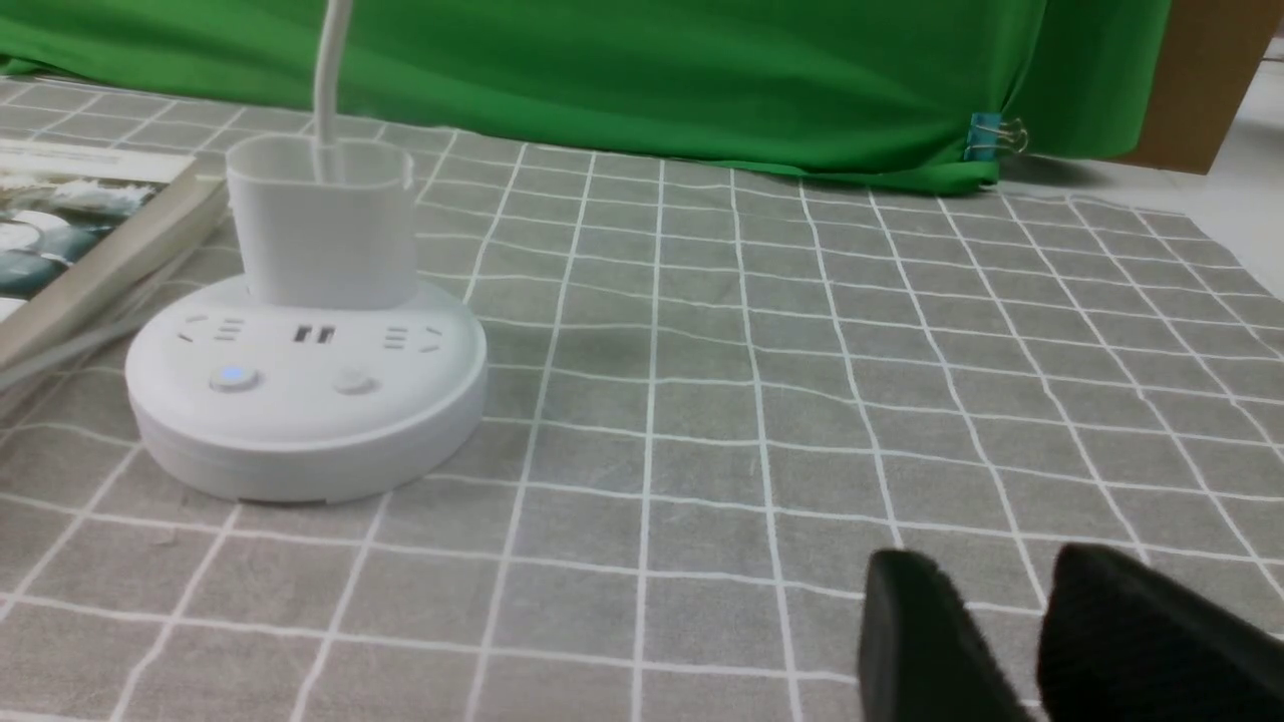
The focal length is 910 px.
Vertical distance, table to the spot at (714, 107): 32 millimeters
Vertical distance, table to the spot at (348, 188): 86 millimeters
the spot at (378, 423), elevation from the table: 27 millimeters
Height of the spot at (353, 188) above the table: 86 millimeters
